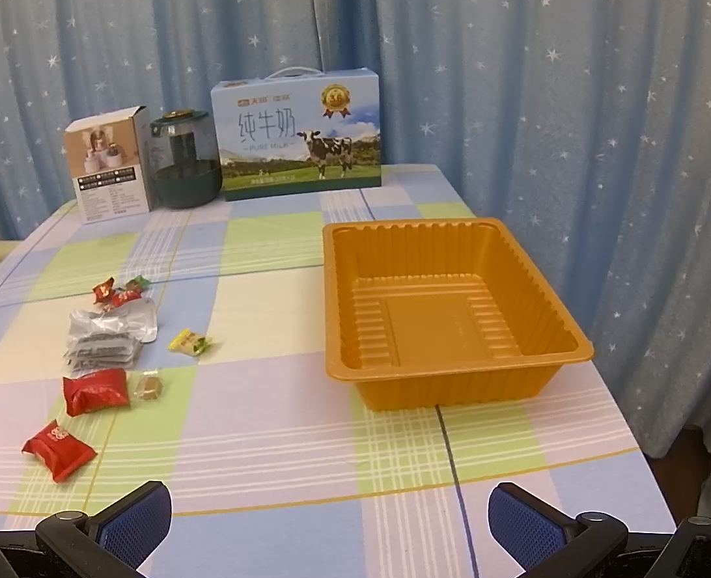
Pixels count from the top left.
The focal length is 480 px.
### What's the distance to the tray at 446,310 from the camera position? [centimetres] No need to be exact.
53

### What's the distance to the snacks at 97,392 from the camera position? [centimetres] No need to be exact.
40

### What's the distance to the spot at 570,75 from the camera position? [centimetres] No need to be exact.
85

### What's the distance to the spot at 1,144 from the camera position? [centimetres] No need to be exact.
116

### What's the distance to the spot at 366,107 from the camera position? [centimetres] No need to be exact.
78

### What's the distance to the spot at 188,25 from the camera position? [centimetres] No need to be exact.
93

